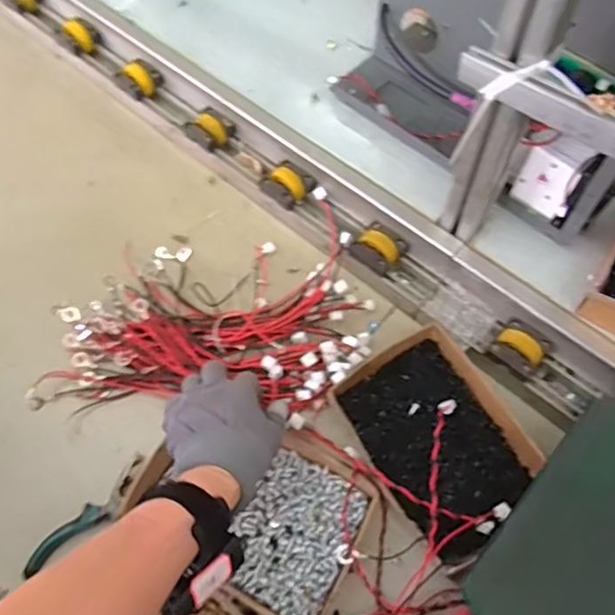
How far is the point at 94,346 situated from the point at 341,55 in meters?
0.503

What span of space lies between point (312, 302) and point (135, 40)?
48.4cm

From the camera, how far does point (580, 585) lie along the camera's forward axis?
1.585 ft

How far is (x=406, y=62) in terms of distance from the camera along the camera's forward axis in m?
0.713

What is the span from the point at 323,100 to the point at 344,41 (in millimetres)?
113

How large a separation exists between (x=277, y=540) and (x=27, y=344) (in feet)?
1.270

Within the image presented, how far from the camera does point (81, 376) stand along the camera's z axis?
66.7cm

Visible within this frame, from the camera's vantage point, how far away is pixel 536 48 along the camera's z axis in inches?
16.45

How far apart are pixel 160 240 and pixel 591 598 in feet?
1.997

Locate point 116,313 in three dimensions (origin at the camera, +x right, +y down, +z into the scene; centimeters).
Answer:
(-22.9, 0.7, 68.8)

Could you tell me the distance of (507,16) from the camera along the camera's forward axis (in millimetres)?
409

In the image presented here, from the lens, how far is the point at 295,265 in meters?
0.728

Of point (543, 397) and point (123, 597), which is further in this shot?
point (543, 397)

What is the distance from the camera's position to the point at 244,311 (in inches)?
27.24

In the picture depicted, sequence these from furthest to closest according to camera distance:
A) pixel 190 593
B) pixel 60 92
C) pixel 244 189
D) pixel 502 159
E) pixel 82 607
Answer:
pixel 60 92
pixel 244 189
pixel 502 159
pixel 190 593
pixel 82 607

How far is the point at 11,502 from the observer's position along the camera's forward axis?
61.5cm

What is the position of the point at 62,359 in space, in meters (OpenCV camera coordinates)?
(-0.291, 0.062, 0.681)

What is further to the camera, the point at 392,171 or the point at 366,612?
the point at 392,171

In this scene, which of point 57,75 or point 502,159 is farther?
point 57,75

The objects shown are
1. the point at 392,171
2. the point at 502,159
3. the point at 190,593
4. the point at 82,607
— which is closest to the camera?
the point at 82,607

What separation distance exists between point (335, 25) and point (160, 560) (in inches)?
28.59

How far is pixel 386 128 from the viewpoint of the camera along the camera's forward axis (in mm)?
713

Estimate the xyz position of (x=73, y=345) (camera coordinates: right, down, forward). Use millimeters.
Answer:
(-277, 45, 679)
